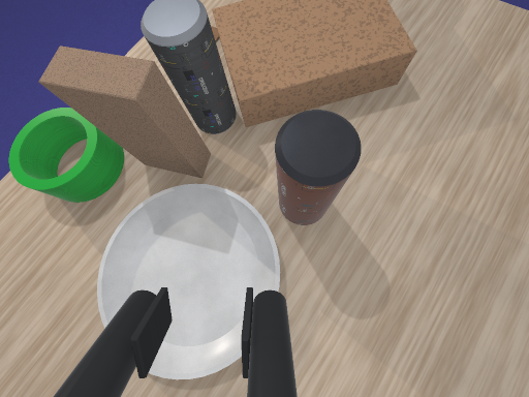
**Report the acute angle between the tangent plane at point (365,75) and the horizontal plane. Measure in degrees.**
90

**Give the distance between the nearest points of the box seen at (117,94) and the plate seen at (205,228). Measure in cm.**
1.3

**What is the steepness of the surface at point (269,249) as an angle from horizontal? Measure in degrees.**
42

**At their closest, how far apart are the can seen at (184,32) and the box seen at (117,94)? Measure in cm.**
2.4

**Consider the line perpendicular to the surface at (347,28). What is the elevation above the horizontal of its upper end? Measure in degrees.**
90

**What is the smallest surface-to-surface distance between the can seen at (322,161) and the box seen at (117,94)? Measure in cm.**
9.4

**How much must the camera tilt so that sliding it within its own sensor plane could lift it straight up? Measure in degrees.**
73

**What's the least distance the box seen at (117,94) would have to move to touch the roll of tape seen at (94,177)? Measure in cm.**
2.8

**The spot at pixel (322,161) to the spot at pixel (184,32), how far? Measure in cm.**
14.4

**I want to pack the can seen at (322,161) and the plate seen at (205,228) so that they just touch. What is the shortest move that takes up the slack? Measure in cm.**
2.1

